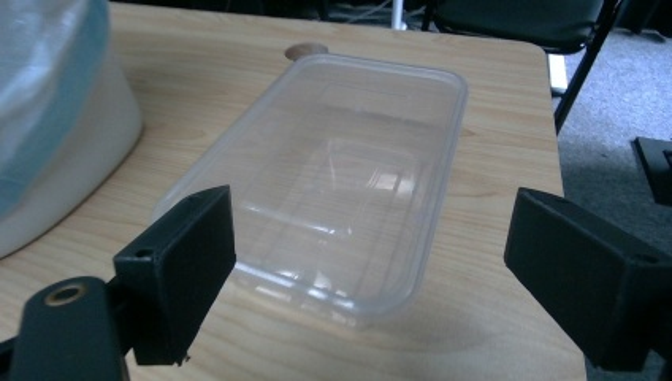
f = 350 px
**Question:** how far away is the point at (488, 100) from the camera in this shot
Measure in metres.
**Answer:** 0.306 m

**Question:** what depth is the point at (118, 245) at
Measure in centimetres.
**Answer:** 21.7 cm

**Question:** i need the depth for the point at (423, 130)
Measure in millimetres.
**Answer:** 281 mm

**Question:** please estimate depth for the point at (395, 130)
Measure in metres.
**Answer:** 0.282 m

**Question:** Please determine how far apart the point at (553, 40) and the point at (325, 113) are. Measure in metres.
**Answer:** 0.781 m

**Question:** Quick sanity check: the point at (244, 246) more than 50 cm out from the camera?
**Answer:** nope

